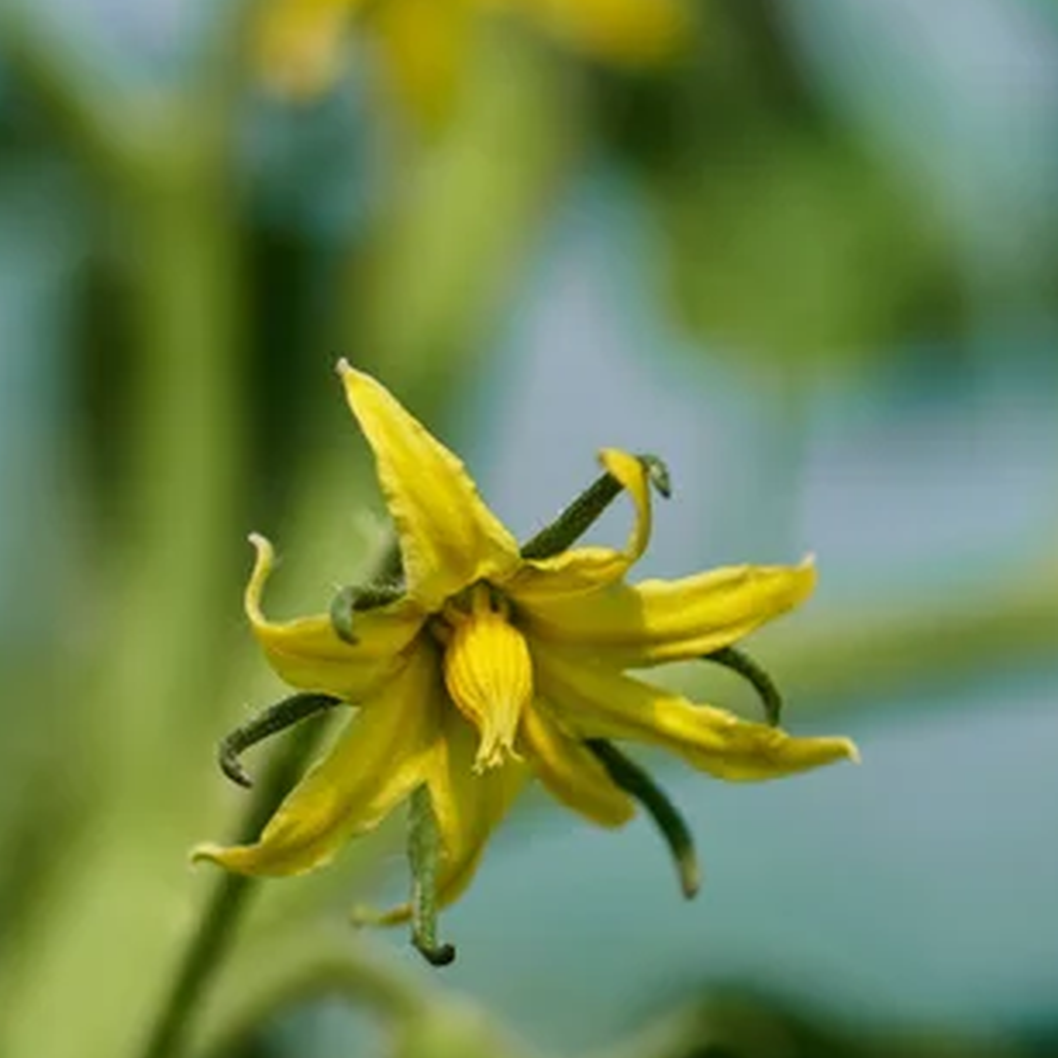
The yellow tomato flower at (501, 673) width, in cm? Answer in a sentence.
The true width of the yellow tomato flower at (501, 673) is 2.4 centimetres.

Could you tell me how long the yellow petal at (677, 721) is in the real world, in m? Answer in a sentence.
The true length of the yellow petal at (677, 721), not its pixel size, is 0.013 metres.

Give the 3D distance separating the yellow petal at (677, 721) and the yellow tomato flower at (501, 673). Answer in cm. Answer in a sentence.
Between the yellow petal at (677, 721) and the yellow tomato flower at (501, 673), the distance is 0.7 centimetres.

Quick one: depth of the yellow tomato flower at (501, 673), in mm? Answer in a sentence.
Along the camera's viewing axis, the yellow tomato flower at (501, 673) is 176 millimetres out.

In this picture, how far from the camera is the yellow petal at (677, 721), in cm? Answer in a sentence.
The distance between the lens and the yellow petal at (677, 721) is 17.8 centimetres.

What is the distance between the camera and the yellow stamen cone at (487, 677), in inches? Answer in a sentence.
The yellow stamen cone at (487, 677) has a depth from the camera of 6.9 inches.

